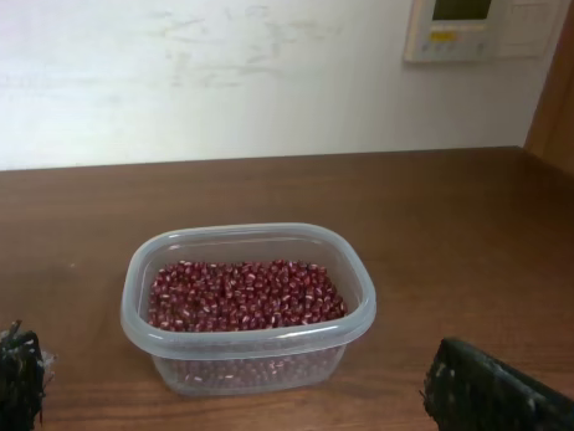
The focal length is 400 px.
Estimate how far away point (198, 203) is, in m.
0.51
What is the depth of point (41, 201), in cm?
51.7
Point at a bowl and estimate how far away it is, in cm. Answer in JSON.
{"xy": [213, 363], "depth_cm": 24.2}
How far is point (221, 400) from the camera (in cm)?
27.1
